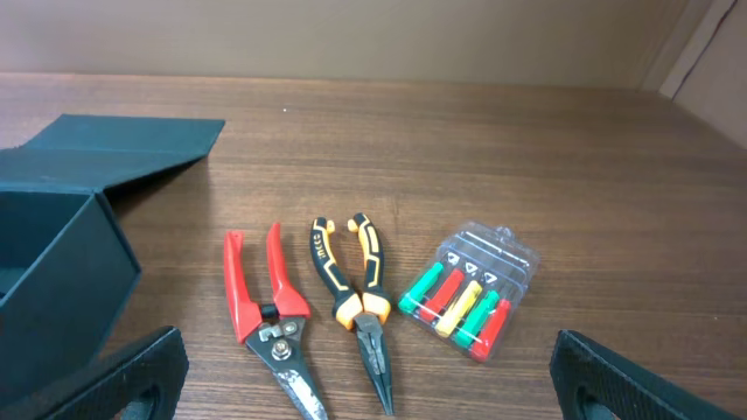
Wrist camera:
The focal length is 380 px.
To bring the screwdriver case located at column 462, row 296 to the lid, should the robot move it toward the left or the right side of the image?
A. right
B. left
B. left
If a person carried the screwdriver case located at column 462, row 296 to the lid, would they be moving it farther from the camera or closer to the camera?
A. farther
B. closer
A. farther
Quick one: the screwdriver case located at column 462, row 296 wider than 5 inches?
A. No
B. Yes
A. No
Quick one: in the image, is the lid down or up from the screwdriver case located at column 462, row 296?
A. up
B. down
A. up
